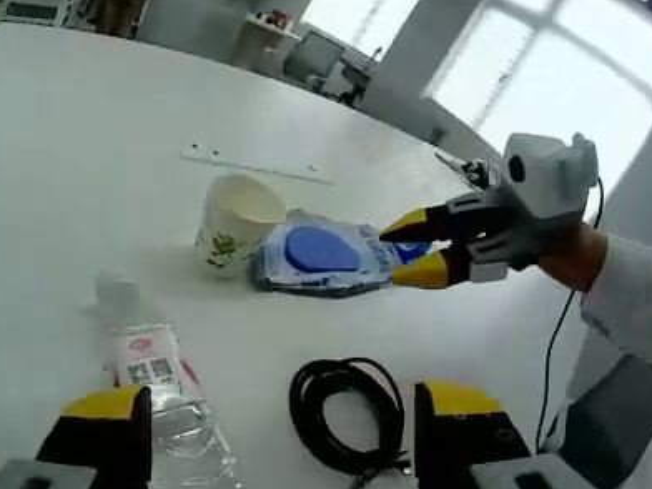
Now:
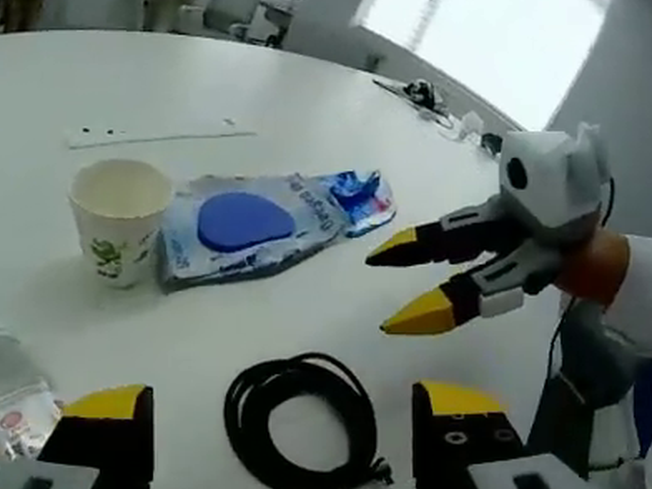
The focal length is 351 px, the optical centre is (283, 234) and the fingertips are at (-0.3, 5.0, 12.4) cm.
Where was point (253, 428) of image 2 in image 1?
[310, 408]
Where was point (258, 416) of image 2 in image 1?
[315, 400]
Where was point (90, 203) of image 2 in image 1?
[226, 203]
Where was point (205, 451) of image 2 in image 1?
[273, 417]
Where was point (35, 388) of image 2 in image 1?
[163, 327]
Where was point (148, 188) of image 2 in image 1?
[266, 205]
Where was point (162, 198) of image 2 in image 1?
[277, 215]
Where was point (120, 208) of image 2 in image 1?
[248, 213]
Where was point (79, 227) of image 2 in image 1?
[206, 220]
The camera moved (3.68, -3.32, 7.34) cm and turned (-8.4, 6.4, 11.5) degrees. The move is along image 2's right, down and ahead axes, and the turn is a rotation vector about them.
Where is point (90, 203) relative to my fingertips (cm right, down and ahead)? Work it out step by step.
Same point in image 1: (226, 203)
Lens distortion: too large to triangulate
Estimated depth ≈ 22.1 cm
Right of the camera ≈ -13.7 cm
Down from the camera ≈ -2.2 cm
From the fingertips = (right, down, depth) − fingertips = (-13.7, -2.2, 22.1) − (-0.3, 5.0, 12.4) = (-13.4, -7.2, 9.7) cm
Between the fingers? no
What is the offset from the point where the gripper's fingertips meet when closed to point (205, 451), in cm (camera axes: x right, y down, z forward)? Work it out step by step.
Same point in image 1: (273, 417)
Lens distortion: too large to triangulate
Estimated depth ≈ 18.8 cm
Right of the camera ≈ -5.0 cm
Down from the camera ≈ 13.8 cm
From the fingertips = (right, down, depth) − fingertips = (-5.0, 13.8, 18.8) − (-0.3, 5.0, 12.4) = (-4.7, 8.8, 6.4) cm
Between the fingers? no
